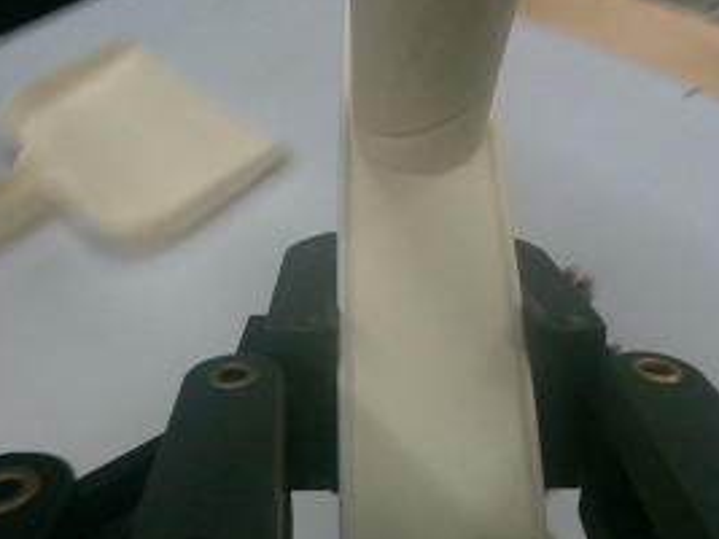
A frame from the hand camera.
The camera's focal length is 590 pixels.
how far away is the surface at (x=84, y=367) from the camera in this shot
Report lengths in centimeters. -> 25.1
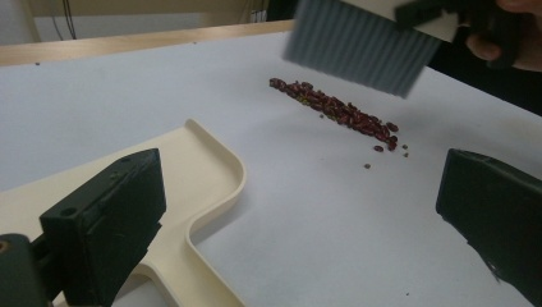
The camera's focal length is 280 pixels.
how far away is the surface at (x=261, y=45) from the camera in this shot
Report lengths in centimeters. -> 47.7
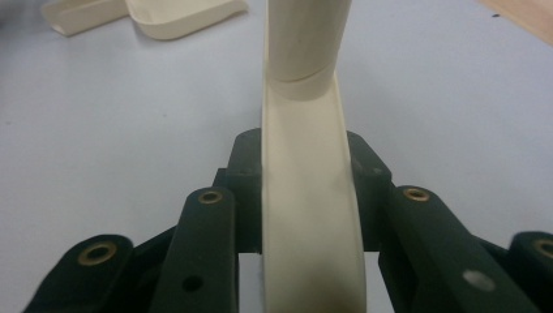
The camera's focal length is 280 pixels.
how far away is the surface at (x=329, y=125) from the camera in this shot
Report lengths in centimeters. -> 9.0
